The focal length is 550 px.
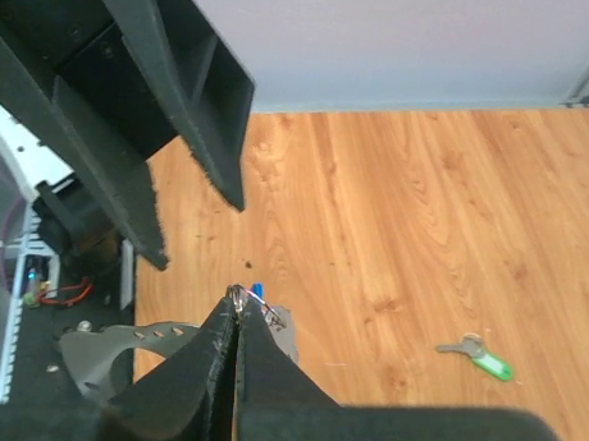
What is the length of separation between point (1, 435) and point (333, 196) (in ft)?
2.303

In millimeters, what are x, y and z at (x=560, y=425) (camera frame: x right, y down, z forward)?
(276, 214, 580)

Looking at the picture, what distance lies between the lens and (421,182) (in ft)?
2.499

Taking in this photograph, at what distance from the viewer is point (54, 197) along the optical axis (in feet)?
1.595

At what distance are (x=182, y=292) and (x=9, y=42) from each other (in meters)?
0.462

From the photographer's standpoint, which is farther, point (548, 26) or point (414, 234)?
point (548, 26)

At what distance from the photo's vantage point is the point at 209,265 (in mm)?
642

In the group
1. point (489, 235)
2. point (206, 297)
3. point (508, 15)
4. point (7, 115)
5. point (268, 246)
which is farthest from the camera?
point (508, 15)

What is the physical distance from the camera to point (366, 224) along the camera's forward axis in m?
0.707

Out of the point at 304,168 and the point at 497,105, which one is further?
the point at 497,105

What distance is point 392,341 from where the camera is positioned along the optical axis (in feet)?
2.011

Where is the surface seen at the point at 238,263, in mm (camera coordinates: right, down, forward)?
(-67, 52, 649)

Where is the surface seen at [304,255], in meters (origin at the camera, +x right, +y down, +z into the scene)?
(0.011, 0.042, 0.667)

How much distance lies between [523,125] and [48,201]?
0.688 m

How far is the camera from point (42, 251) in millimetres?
621

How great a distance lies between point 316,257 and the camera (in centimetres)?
66.8

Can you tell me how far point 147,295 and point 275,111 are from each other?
39.8 cm

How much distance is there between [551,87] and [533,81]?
0.039m

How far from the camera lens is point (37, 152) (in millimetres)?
483

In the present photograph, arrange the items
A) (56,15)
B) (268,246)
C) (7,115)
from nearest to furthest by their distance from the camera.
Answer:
(56,15) → (7,115) → (268,246)

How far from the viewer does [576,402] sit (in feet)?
1.963

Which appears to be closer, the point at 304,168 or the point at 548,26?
the point at 304,168

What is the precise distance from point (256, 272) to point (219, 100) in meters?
0.451
